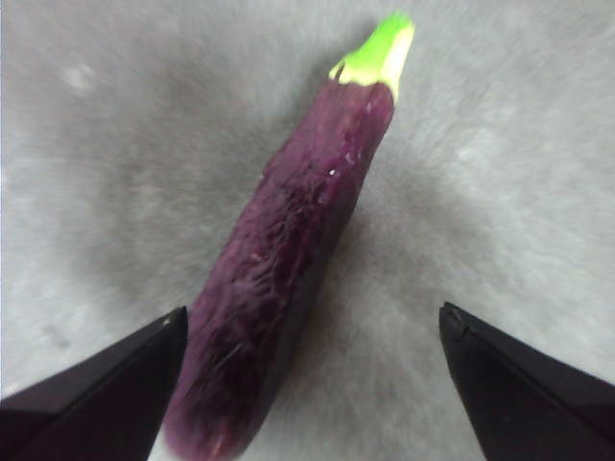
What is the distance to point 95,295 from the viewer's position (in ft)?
0.676

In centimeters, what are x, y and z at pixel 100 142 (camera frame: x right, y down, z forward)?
(-10.4, -4.3, 21.4)

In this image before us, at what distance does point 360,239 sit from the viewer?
18.2 centimetres

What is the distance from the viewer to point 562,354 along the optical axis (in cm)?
16.1

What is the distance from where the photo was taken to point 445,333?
12.8cm

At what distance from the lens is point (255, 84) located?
19.8 centimetres

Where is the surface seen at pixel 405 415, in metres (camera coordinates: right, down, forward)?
(0.036, 0.072, 0.171)

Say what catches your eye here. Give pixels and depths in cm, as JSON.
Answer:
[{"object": "eggplant", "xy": [288, 260], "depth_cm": 15.3}]

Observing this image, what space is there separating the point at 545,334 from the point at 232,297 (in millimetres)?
116

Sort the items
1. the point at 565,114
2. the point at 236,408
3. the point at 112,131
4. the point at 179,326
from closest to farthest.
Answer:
the point at 179,326
the point at 236,408
the point at 565,114
the point at 112,131

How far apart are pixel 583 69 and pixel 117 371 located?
0.617 ft

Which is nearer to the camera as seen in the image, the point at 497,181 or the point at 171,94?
the point at 497,181

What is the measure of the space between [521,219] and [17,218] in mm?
234

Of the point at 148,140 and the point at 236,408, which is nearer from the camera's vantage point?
the point at 236,408

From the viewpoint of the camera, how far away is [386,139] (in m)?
0.183

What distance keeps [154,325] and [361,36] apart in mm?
146

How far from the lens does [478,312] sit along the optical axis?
169mm

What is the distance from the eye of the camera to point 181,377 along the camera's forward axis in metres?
0.153
